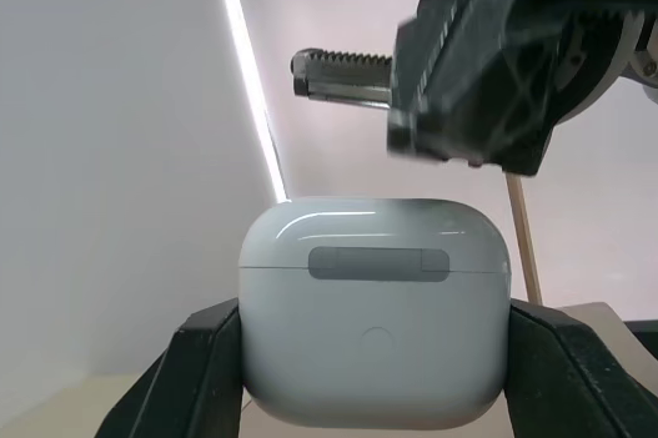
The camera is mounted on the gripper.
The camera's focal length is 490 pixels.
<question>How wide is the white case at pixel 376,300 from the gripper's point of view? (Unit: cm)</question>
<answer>~4.8 centimeters.</answer>
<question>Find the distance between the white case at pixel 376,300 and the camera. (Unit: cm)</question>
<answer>~8.7 centimeters.</answer>
